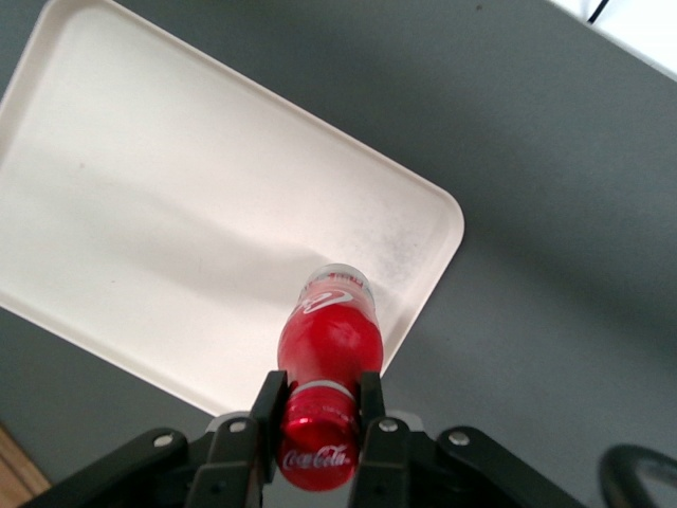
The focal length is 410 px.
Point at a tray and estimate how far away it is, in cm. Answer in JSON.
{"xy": [175, 200], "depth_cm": 34.6}
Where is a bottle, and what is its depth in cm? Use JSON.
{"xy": [330, 339], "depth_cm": 16.3}
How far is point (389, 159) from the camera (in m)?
0.340
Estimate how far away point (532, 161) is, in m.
0.348
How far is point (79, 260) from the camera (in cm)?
34.9
